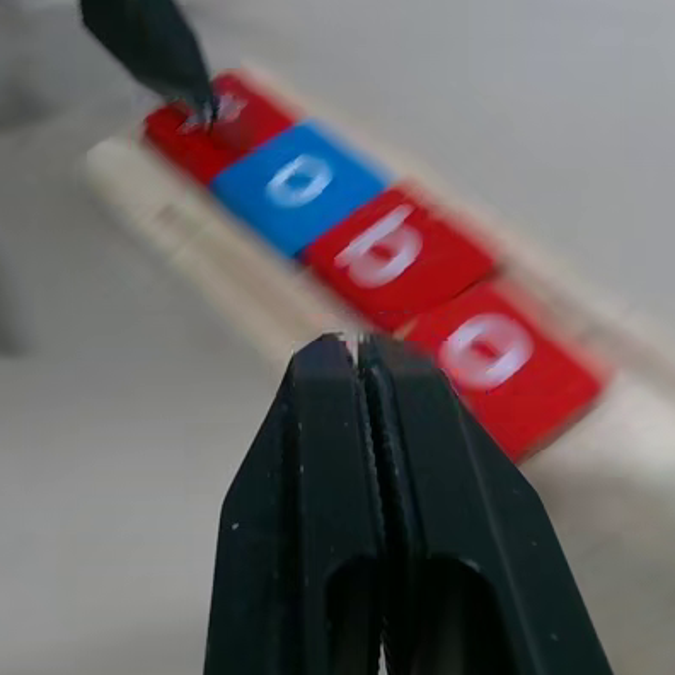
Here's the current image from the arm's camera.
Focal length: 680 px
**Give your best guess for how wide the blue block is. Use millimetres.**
30 mm

